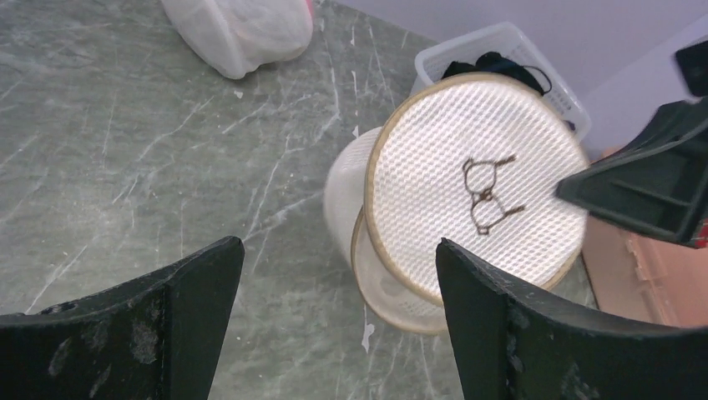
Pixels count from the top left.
How much lateral travel brings the tool tip in line with the bag located at column 244, row 33?
=> Left 4.7 in.
Is the fingertip distance to the brown bra emblem located at column 488, row 204 shorter than 8.3 in? Answer yes or no.
=> Yes.
From the fingertips, how far forward (along the gripper axis) is the bag located at column 244, row 33?
=> 12.6 in.
